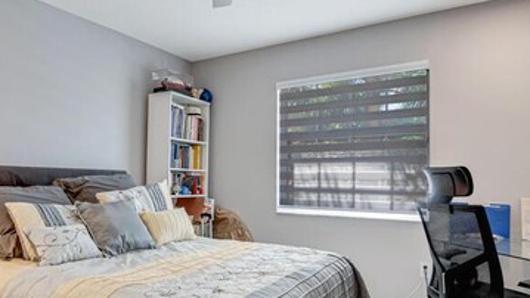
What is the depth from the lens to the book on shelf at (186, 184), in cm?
424.2
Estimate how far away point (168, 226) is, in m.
2.81
